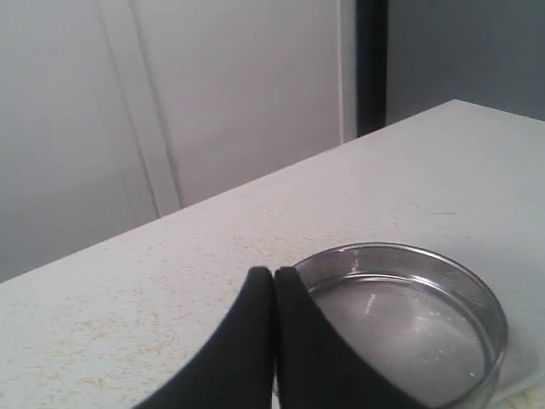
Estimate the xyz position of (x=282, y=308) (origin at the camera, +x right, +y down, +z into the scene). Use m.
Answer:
(0.002, 0.021, 0.094)

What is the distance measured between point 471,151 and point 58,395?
0.655m

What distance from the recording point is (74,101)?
3.066ft

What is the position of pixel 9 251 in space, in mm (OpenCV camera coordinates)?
(-582, 102, 994)

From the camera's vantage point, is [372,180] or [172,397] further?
[372,180]

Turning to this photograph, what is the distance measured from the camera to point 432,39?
0.991 m

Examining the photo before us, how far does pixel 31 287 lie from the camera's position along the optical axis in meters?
0.577

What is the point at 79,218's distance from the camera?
3.438 feet

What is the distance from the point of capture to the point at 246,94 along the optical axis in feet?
3.721

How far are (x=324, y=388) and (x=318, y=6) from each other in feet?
3.882

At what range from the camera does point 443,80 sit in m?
0.996

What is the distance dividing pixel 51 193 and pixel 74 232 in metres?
0.113

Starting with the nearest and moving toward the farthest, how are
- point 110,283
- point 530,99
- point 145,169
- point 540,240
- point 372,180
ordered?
point 540,240
point 110,283
point 372,180
point 530,99
point 145,169

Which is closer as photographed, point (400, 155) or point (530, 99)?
point (400, 155)

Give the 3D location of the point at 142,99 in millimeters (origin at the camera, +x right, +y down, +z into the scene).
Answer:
(-297, -239, 1004)

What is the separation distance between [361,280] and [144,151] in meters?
0.725

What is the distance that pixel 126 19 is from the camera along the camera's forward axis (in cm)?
91.7

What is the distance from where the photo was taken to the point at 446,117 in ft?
2.807

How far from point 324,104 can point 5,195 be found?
2.750 feet

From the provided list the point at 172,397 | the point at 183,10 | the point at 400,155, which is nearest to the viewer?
the point at 172,397

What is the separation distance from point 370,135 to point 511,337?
48.7 cm

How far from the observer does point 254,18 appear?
3.435ft

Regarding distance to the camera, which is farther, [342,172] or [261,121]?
[261,121]
